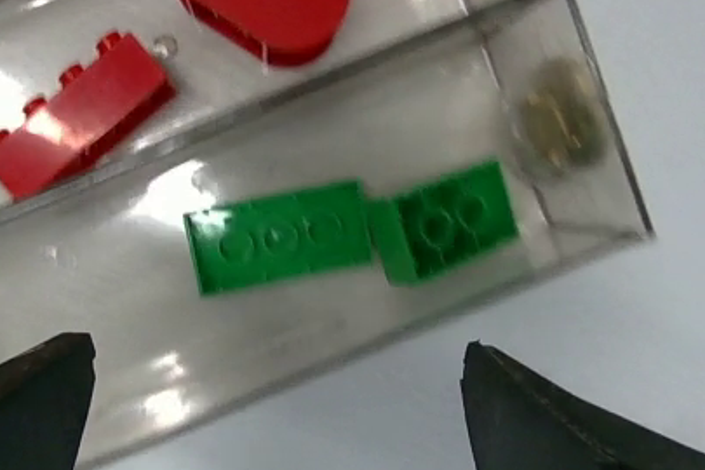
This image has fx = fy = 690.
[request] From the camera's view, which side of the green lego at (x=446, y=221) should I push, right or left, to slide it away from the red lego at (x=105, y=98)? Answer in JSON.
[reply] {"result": "left"}
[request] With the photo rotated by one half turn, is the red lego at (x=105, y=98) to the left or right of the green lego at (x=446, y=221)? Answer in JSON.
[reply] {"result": "right"}
